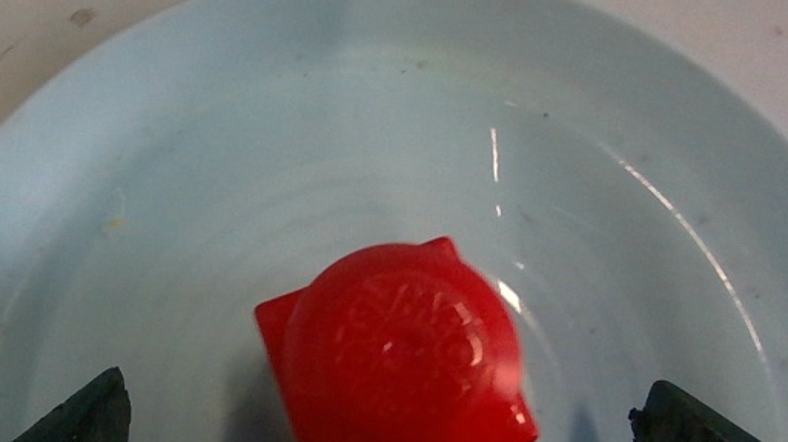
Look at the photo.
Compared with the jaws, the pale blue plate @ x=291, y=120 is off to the left.
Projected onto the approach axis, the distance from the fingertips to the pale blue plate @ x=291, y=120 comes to 60mm.
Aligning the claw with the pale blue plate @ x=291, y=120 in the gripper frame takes 19mm left and 27mm up.
